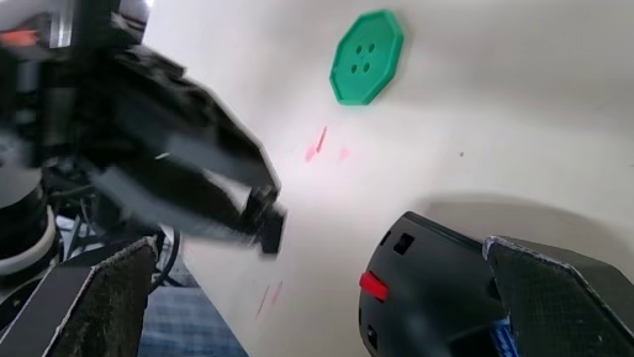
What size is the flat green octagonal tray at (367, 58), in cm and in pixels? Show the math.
True size ~ 4.6 cm
Endpoints: (353, 105), (383, 8)
Apparent size = sqrt((383 - 353)**2 + (105 - 8)**2) = 102 px
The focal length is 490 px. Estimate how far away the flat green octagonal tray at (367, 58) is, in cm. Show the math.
Depth = focal length * true size / apparent size = 490 * 4.6 / 102 = 22.1 cm
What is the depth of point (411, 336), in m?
0.161
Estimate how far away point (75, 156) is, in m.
0.163
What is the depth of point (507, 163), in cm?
16.6
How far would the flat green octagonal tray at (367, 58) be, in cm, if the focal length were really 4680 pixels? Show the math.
Depth = focal length * true size / apparent size = 4680 * 4.6 / 102 = 211.1 cm
